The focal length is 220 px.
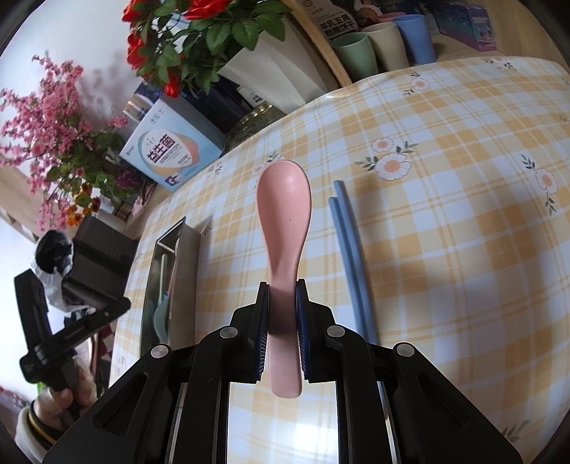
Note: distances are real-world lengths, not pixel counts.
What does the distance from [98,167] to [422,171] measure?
1.17 m

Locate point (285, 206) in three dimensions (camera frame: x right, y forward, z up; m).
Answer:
(0.000, 0.145, 0.017)

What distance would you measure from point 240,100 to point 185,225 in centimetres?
47.2

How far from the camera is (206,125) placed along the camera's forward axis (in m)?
0.53

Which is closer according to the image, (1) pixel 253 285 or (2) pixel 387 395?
(2) pixel 387 395

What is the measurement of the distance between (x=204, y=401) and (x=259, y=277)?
0.20 m

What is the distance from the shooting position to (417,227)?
0.17 m

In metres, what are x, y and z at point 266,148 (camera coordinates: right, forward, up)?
(-0.032, 0.375, 0.146)

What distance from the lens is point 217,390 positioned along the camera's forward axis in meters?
0.05

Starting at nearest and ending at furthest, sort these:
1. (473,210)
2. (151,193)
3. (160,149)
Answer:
(473,210)
(160,149)
(151,193)

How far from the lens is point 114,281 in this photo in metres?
0.66

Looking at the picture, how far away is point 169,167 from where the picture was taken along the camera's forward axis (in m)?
0.60

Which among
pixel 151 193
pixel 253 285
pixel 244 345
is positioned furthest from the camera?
pixel 151 193

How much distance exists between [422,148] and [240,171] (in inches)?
11.83

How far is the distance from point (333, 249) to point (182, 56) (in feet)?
1.13

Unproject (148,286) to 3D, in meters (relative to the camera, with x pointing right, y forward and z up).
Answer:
(-0.222, 0.309, -0.088)

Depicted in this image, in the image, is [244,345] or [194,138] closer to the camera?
[244,345]

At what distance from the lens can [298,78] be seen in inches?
12.61

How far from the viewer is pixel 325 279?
194 millimetres

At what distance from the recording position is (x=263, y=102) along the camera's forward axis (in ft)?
1.95

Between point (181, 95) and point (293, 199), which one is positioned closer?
point (293, 199)

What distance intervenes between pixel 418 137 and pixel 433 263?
14.7cm

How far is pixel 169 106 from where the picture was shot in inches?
16.88
